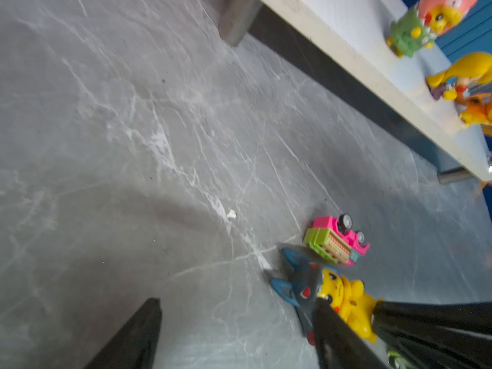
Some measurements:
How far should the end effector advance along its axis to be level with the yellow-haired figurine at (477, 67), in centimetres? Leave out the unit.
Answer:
20.5
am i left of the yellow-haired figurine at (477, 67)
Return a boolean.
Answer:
true
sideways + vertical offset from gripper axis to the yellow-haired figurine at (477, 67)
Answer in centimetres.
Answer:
right: 27.1 and up: 9.0
